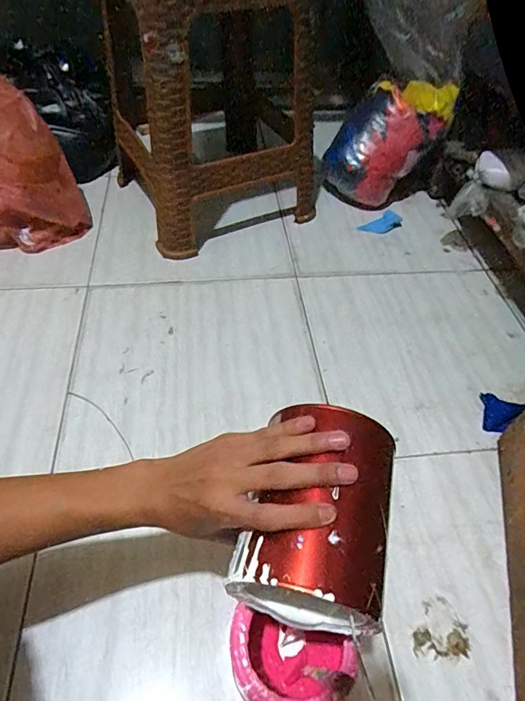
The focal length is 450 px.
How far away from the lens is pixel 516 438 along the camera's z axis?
0.601 meters

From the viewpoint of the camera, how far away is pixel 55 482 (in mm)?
358

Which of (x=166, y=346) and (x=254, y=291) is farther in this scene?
(x=254, y=291)

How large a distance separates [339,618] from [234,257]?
0.713 m

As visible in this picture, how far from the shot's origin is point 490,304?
0.881 m

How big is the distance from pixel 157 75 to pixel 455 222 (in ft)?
2.336

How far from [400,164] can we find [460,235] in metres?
0.209

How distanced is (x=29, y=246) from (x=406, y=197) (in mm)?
850

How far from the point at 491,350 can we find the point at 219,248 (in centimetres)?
56.1

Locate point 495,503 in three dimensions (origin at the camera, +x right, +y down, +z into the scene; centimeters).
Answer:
(31.4, 20.6, 60.9)

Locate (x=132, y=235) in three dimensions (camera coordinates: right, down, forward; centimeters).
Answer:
(-26.7, -23.8, 92.9)

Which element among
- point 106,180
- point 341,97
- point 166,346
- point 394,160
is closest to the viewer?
point 166,346

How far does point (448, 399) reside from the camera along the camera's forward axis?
72.1 cm

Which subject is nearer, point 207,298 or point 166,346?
point 166,346

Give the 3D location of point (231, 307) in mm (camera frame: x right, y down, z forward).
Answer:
(-57, -79, 833)

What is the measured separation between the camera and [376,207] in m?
1.050

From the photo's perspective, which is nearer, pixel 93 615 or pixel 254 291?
pixel 93 615

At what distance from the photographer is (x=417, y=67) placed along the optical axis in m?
0.958

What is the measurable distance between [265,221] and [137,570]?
746 mm

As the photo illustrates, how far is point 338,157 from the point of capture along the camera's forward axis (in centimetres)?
103.2

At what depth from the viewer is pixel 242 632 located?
15.26 inches

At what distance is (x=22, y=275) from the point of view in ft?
2.841

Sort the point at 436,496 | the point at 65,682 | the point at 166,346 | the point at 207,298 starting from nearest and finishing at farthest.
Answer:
the point at 65,682, the point at 436,496, the point at 166,346, the point at 207,298
